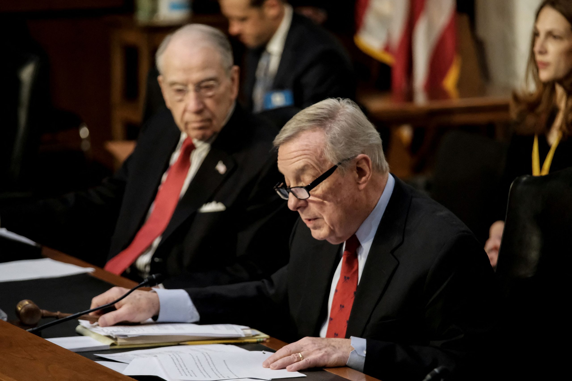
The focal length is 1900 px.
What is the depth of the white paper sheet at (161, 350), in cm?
336.3
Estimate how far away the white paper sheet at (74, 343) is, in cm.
337.0
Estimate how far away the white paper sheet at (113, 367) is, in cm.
326.4
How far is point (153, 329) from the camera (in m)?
3.45
